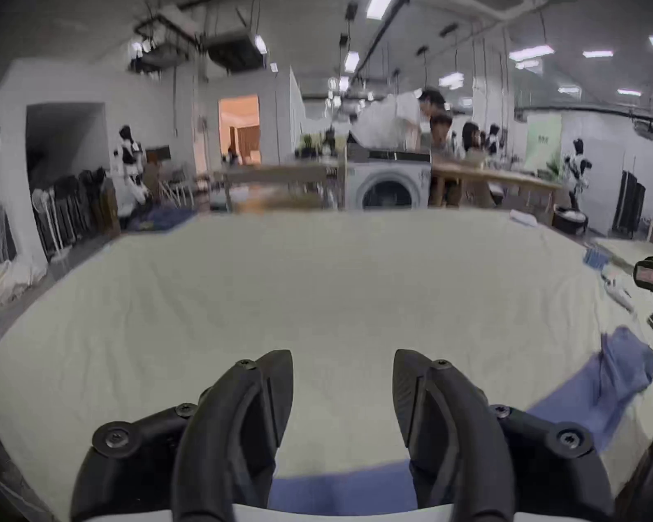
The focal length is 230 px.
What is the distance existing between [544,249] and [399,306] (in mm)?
663

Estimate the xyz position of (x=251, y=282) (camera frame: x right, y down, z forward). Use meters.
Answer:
(-0.157, 0.045, 0.475)

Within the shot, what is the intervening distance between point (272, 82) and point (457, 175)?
5741 millimetres

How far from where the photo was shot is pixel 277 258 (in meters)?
0.575

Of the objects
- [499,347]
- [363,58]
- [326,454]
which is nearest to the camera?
[326,454]

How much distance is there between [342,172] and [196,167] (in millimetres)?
5218

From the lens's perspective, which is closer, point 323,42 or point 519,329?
point 519,329

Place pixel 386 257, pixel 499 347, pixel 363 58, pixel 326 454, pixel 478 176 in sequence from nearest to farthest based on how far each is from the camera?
pixel 326 454 < pixel 499 347 < pixel 386 257 < pixel 478 176 < pixel 363 58

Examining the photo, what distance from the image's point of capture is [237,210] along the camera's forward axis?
1.654 metres

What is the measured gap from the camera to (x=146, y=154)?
359.4cm

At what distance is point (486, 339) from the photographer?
299mm

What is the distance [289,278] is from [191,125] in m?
6.139

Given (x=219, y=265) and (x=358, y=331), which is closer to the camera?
(x=358, y=331)

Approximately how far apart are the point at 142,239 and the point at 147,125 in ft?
17.585

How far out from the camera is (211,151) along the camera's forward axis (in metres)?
5.432

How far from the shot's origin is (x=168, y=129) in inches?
172.34

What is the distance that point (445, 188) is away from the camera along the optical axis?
208.6 cm

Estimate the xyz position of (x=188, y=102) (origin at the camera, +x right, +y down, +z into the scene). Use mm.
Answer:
(-3449, -3805, 4224)

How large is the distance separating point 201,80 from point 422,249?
6853mm

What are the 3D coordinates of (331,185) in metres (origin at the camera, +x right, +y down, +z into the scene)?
(0.036, -0.550, 1.649)

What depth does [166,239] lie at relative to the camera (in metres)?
0.702

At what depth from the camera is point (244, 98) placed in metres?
4.991

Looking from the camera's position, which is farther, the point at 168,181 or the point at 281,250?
the point at 168,181
